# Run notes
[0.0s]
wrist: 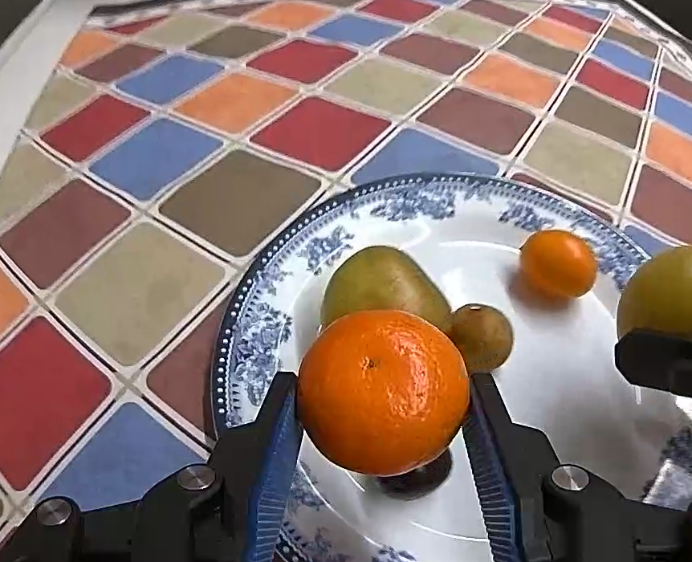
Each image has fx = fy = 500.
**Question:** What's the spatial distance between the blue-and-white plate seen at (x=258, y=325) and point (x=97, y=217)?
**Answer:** 13.0 centimetres

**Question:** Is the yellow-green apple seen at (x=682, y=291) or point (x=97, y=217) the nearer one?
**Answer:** The yellow-green apple seen at (x=682, y=291)

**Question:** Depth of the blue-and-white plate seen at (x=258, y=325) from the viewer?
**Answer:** 20.0 centimetres

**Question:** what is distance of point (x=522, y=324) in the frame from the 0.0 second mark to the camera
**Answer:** 21.1 centimetres

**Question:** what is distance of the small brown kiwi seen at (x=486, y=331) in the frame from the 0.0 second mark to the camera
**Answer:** 18.3 centimetres

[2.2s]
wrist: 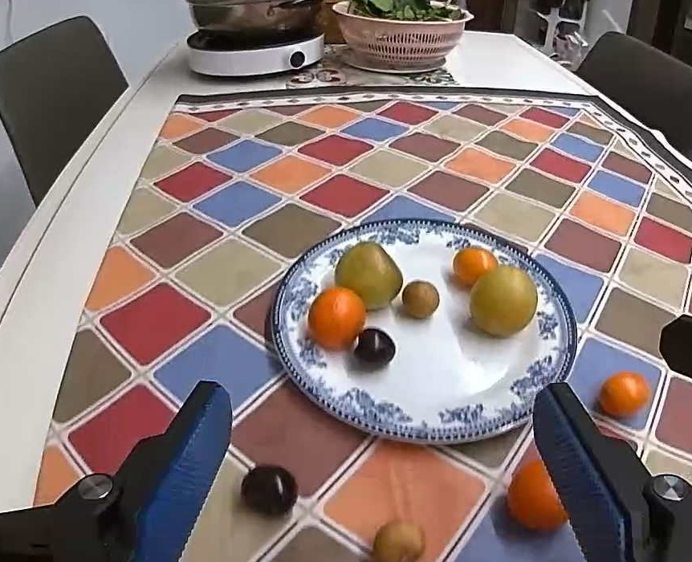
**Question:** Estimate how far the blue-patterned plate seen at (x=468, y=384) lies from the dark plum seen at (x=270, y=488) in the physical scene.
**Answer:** 14.5 centimetres

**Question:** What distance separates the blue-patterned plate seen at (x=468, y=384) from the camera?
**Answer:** 31.0 centimetres

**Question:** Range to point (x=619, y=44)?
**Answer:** 82.0 centimetres

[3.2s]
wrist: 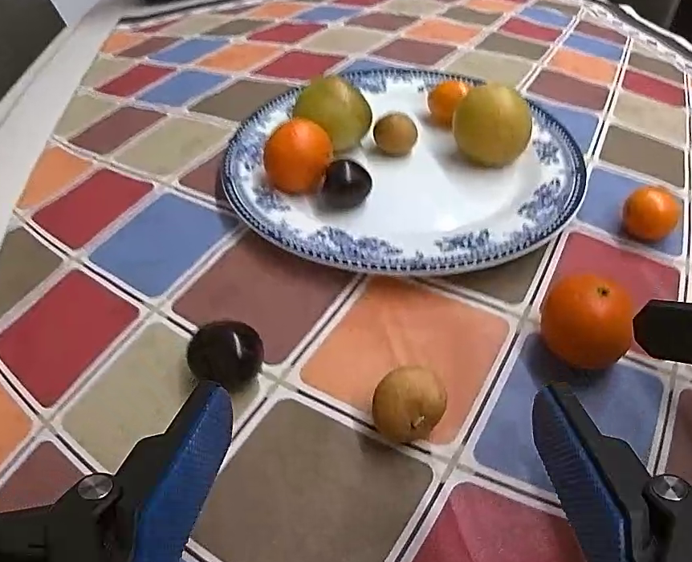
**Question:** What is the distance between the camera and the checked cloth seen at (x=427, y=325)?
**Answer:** 21.2 centimetres

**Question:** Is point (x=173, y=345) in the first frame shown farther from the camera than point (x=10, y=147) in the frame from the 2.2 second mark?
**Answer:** No

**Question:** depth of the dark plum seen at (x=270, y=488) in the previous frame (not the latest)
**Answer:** 23.7 centimetres

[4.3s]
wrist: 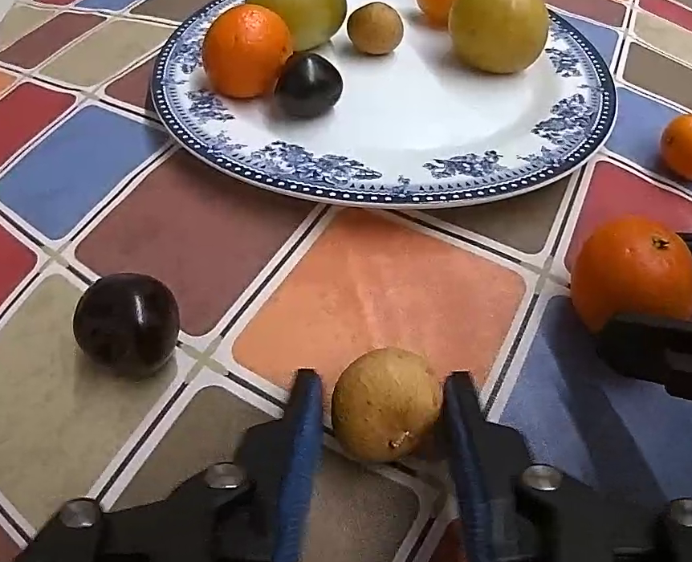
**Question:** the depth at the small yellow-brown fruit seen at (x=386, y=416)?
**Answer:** 10.4 centimetres

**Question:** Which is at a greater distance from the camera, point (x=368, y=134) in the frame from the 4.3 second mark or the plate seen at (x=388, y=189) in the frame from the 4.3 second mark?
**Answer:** Point (x=368, y=134) in the frame from the 4.3 second mark

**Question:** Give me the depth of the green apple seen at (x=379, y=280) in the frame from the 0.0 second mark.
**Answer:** 17.2 centimetres

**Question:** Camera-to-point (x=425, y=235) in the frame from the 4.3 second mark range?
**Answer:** 16.2 centimetres

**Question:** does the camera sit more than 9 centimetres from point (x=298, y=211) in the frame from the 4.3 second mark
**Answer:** Yes

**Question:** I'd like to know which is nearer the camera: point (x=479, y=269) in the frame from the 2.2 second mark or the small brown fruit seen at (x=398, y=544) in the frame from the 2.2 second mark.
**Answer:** The small brown fruit seen at (x=398, y=544) in the frame from the 2.2 second mark

